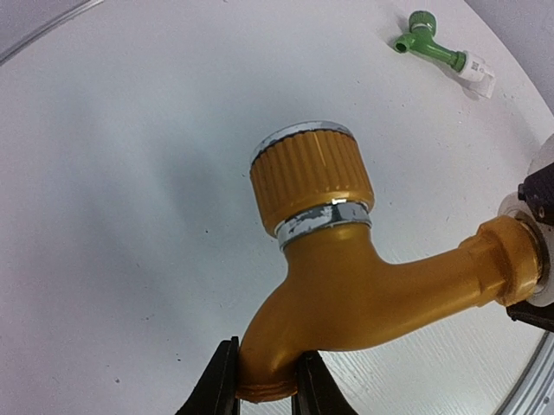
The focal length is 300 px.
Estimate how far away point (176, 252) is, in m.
0.218
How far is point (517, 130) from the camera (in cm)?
33.0
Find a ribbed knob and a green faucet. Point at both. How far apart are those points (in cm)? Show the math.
Ribbed knob: at (308, 164), depth ≈ 7.7 cm
Green faucet: at (418, 41), depth ≈ 29.7 cm
Difference across the image ≈ 25.9 cm
Depth difference = 29.7 − 7.7 = 22.0 cm
Straight-line distance = √(difference across the image² + depth difference²) = √(25.9² + 22.0²) = 34.0 cm
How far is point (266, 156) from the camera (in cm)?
8.2
